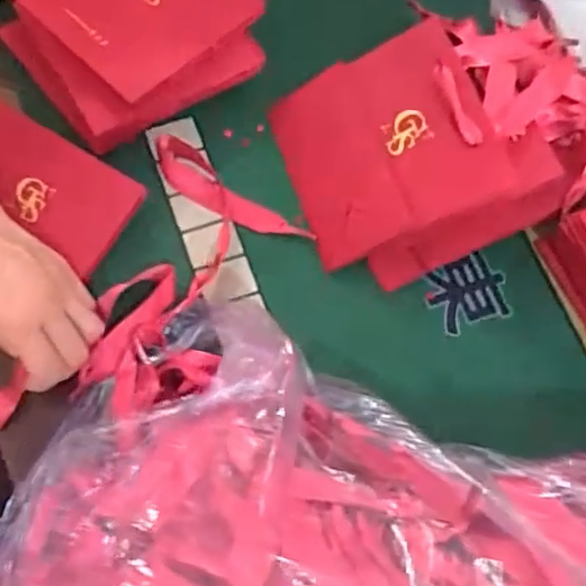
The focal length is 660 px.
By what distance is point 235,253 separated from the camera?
19.02 inches

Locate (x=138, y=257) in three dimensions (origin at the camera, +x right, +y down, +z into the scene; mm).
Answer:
(-112, -26, 459)

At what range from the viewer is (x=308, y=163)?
0.49 m

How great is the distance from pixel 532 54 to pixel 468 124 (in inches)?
3.32

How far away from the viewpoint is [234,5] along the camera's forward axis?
0.49 m

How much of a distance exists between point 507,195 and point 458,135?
0.05 m

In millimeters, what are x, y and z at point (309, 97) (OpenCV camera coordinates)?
(10, -147, 499)

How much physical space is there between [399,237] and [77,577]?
295mm

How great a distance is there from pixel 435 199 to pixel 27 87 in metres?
0.33

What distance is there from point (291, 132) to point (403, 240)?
119mm

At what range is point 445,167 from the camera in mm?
460

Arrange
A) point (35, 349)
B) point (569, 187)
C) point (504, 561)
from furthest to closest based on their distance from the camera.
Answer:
point (569, 187)
point (35, 349)
point (504, 561)

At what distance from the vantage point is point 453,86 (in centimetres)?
45.8

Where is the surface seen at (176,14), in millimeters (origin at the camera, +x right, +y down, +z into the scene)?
(-90, -209, 485)

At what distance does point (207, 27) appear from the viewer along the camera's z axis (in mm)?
475

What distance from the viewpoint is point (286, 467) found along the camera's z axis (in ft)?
1.22

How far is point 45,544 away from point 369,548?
170 millimetres

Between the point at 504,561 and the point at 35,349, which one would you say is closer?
the point at 504,561

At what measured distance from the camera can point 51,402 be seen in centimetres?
43.1

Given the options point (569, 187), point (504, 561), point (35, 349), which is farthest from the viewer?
point (569, 187)

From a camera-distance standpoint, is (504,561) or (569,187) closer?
(504,561)

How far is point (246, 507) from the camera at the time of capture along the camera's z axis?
1.094 feet
